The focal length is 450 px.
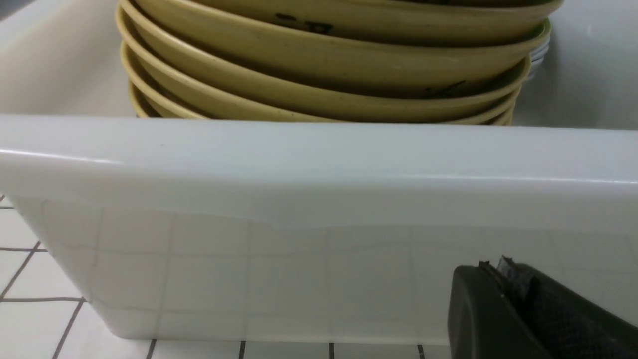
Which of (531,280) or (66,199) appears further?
(66,199)

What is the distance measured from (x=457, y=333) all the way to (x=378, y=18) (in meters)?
0.11

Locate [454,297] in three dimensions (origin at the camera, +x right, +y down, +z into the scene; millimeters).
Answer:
(35, 30, 120)

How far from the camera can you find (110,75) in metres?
0.26

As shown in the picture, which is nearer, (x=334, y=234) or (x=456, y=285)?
(x=456, y=285)

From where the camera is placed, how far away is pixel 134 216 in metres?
0.17

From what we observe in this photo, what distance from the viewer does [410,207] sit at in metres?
0.13

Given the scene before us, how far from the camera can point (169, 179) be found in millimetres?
129

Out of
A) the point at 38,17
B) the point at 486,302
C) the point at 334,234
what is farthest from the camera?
the point at 38,17

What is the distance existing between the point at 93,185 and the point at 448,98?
0.13 metres

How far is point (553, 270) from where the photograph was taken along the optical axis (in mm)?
184

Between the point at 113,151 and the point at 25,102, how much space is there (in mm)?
95

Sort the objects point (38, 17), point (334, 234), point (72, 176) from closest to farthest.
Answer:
point (72, 176) < point (334, 234) < point (38, 17)

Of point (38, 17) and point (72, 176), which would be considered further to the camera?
point (38, 17)

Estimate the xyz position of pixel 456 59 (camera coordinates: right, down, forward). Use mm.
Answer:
(52, -48, 172)

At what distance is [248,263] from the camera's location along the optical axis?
187mm

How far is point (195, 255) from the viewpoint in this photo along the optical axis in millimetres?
183

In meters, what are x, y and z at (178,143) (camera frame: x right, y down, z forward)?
(-0.043, -0.012, 0.135)

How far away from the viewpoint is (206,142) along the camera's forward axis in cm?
13.6

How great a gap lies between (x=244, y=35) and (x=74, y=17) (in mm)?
122

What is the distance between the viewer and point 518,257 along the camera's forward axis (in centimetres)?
17.7

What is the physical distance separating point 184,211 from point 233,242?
45 millimetres

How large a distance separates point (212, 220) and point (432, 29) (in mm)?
106
